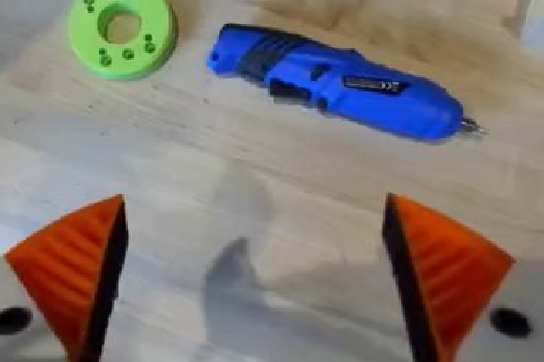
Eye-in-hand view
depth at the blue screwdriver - 40 cm
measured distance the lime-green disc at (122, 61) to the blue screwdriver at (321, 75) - 17 cm
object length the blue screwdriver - 22 cm
